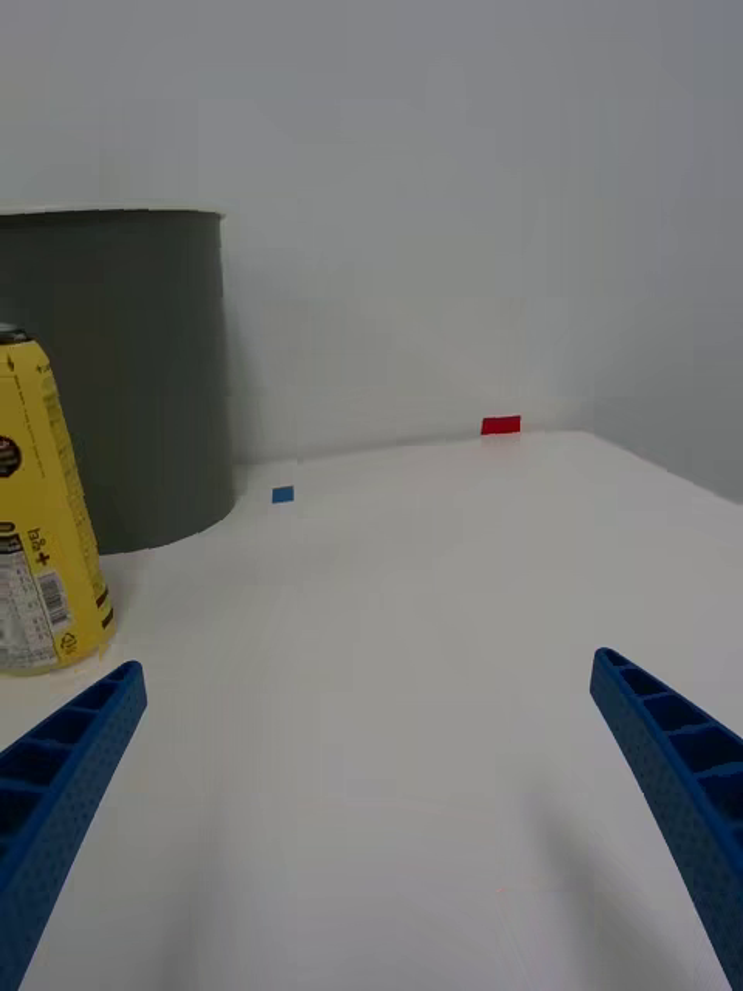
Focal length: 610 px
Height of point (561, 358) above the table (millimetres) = 76
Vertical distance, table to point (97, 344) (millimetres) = 150
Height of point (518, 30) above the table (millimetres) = 366
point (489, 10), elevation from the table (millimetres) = 381
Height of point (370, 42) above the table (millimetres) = 361
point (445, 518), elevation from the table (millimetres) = 0
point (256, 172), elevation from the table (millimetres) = 267
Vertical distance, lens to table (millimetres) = 186
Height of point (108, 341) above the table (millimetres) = 151
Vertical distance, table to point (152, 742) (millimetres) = 0
